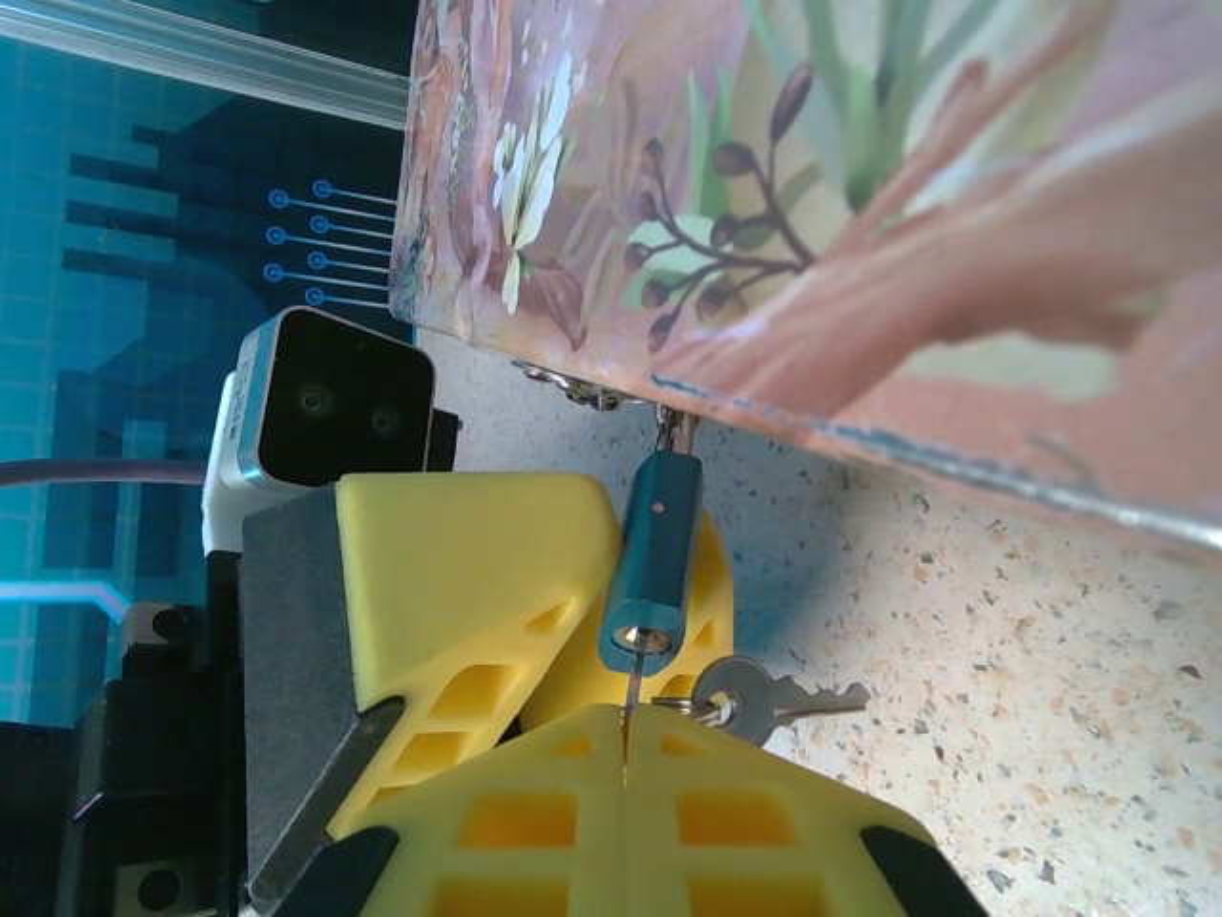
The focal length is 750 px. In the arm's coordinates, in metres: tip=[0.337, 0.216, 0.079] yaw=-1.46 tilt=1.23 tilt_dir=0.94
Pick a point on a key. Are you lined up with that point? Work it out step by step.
Key: pixel (757, 702)
Going straight down, the gripper lands at: (1016, 714)
Offset right in the picture: about -0.022 m
Offset up in the picture: about 0.002 m
Picture right, in the arm's axes = (cos(yaw), sin(yaw)) = (cos(-1.46), sin(-1.46)) = (0.111, -0.994)
Picture up, in the arm's axes = (-sin(yaw), cos(yaw)) = (0.994, 0.111)
Move = offset right * picture right + offset up * picture up = -0.022 * (0.111, -0.994) + 0.002 * (0.994, 0.111) = (0.000, 0.022) m
Target = tip + move = (0.337, 0.216) + (0.000, 0.022) = (0.337, 0.238) m
Distance to move = sqrt(0.000^2 + 0.022^2) = 0.022 m
Lined up (within 0.02 m)? 0.022 >= 0.02, so no
